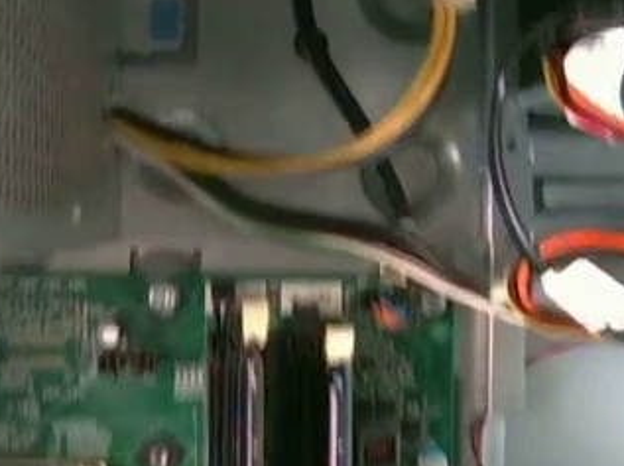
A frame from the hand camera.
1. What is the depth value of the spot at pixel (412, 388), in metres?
~0.22 m
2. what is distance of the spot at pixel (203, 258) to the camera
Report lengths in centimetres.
~22 cm
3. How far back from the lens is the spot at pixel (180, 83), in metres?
~0.22 m
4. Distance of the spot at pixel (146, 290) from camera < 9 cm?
no
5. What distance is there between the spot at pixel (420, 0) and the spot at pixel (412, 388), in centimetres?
~11 cm
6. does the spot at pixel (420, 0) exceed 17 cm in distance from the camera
yes
